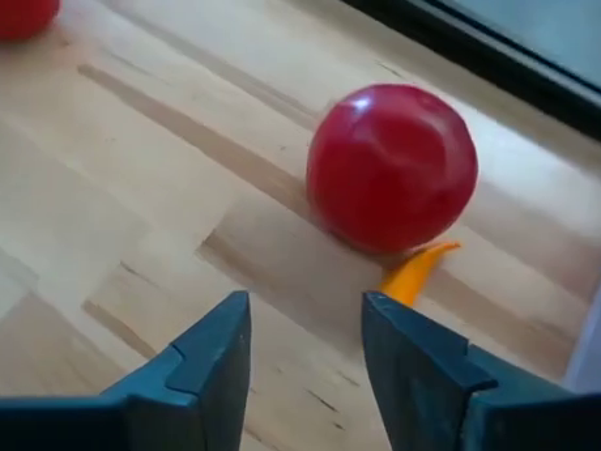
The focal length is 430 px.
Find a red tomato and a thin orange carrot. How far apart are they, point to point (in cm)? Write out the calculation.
Red tomato: pixel (391, 164), depth ~ 15.3 cm
Thin orange carrot: pixel (418, 271), depth ~ 18.6 cm
Difference across the image ~ 4.6 cm
Depth difference = 18.6 - 15.3 = 3.3 cm
Straight-line distance = sqrt(difference across the image**2 + depth difference**2) = sqrt(4.6**2 + 3.3**2) = 5.7 cm
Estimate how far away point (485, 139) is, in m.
0.230
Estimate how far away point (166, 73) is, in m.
0.224
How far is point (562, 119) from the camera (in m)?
0.240
